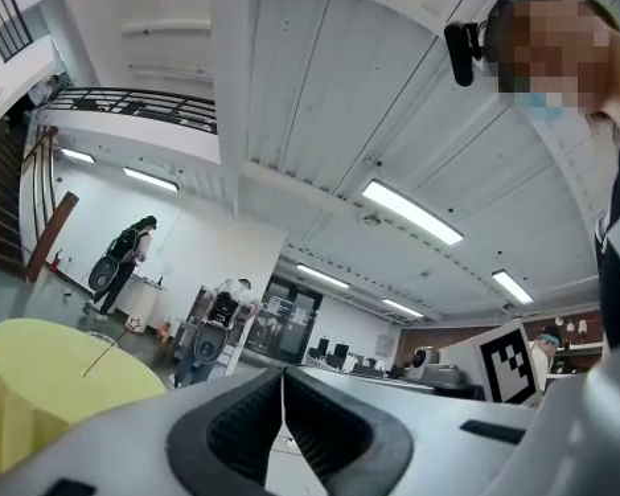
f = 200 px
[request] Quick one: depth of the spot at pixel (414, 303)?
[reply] 4.76m
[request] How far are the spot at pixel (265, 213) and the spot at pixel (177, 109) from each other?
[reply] 2.30m
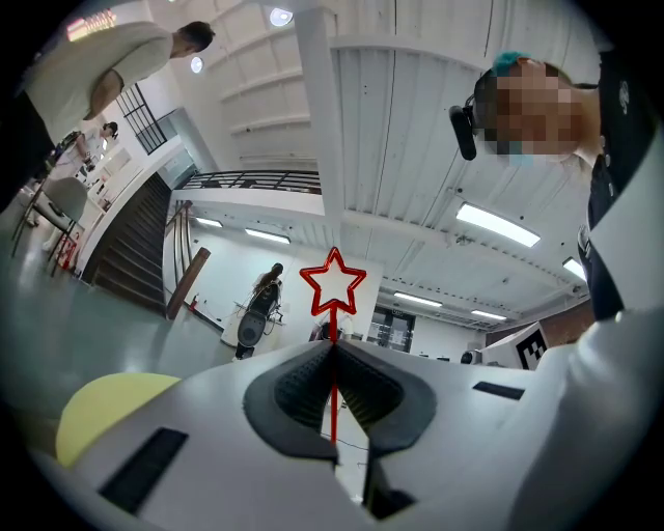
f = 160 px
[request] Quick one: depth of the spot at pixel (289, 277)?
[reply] 3.19m
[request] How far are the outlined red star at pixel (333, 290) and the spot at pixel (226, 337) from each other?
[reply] 2.11m
